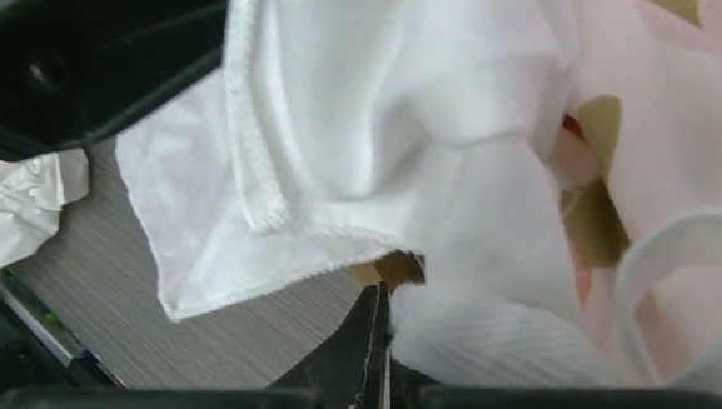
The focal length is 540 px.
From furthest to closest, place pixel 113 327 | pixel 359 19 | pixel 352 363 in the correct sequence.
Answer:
1. pixel 113 327
2. pixel 352 363
3. pixel 359 19

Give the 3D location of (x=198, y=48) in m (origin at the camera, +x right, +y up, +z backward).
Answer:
(-0.024, 0.023, -0.082)

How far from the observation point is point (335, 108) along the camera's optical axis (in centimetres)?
7.4

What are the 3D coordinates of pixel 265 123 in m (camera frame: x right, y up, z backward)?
(-0.013, 0.012, -0.080)

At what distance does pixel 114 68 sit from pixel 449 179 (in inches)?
2.10

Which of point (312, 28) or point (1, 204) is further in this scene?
point (1, 204)

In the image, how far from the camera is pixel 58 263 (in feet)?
1.41

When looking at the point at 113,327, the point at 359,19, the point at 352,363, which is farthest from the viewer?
the point at 113,327

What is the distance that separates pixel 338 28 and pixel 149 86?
34 millimetres

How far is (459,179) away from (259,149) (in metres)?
0.03

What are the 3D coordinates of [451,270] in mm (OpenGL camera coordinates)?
(12, -9, -70)

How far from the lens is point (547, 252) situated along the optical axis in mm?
68

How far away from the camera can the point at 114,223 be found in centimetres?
40.5

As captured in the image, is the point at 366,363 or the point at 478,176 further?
the point at 366,363

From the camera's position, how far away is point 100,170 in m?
0.42

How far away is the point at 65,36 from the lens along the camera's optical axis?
3.21 inches

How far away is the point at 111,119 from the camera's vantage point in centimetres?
8.6

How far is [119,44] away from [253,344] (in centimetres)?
27.2

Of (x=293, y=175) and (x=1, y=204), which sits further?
(x=1, y=204)

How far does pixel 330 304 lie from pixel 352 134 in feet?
0.80

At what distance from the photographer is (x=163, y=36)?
0.08 meters

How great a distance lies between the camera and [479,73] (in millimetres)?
64
